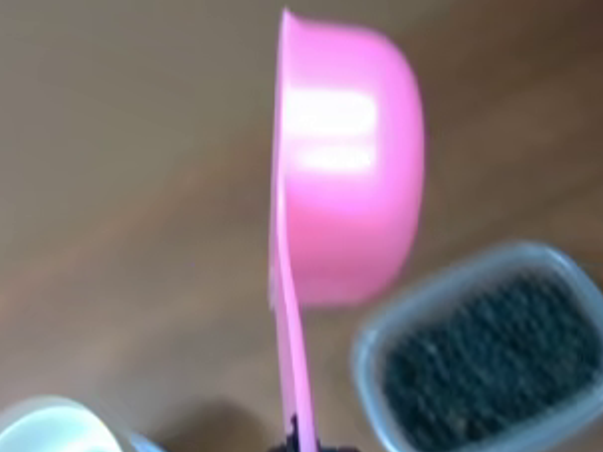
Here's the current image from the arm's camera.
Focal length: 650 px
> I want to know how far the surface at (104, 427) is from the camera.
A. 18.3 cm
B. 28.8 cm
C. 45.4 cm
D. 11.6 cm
C.
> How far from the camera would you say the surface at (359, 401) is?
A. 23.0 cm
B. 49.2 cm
B.
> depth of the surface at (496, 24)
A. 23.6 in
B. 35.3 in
A.
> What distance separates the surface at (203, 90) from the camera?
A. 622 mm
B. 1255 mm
A.
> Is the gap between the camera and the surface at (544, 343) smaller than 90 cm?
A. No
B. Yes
B.
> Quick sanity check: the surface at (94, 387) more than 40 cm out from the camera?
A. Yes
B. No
A.
